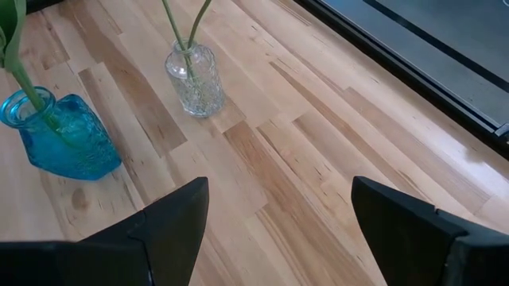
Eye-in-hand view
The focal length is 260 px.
[request] The stem located at (196, 21): offset from the fingertips, in the hand frame? Roughly is fine.
[reply] left: 8 cm, then up: 8 cm, then forward: 21 cm
[request] Robot, how far forward along the approach axis is the blue vase located at (69, 148) from your fingertips? Roughly is fine.
[reply] 15 cm
[request] How far is the blue vase located at (69, 148) laterally from where the fingertips are? Roughly is fine.
[reply] left: 21 cm
